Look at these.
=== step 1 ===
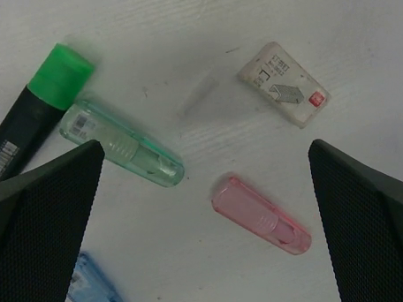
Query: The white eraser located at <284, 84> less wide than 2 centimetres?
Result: no
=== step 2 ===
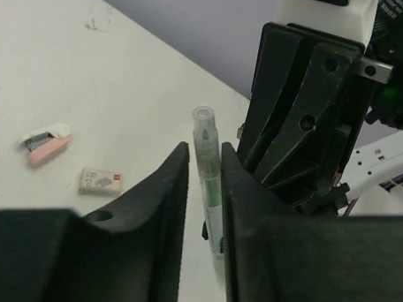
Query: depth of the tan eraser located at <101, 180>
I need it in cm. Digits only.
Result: 46.8
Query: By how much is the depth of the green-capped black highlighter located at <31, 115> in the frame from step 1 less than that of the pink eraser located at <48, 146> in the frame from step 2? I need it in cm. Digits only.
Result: 24.9
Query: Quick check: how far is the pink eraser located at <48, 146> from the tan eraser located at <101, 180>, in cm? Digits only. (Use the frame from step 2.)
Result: 8.2
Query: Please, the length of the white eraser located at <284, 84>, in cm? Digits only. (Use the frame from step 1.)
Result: 5.6
